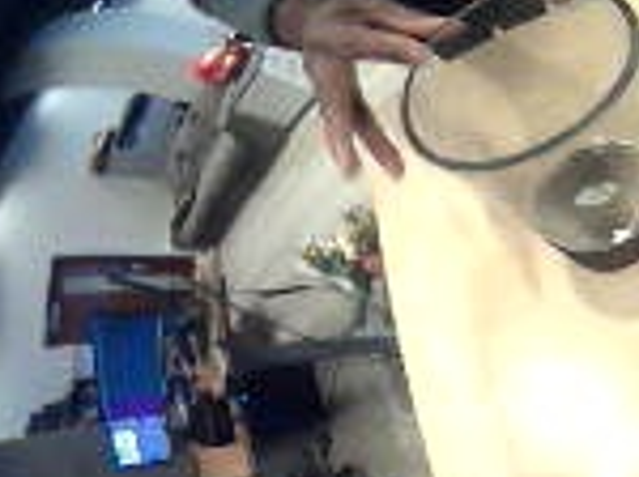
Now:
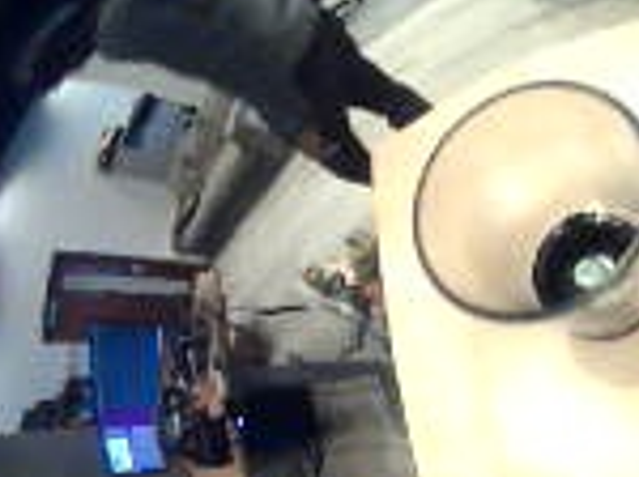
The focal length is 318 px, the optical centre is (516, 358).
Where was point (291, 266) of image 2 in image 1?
[291, 249]
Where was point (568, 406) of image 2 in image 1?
[573, 346]
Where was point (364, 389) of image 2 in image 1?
[367, 365]
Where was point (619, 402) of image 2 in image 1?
[626, 338]
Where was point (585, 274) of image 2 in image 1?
[588, 199]
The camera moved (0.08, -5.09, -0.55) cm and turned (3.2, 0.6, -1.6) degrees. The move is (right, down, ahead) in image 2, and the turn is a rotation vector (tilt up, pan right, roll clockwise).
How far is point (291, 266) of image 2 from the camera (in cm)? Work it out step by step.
In image 1: (291, 249)
Lens distortion: too large to triangulate
Depth by eye: about 178.7 cm
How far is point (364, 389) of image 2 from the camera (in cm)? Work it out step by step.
In image 1: (367, 365)
Lens distortion: too large to triangulate
Depth by eye: about 151.2 cm
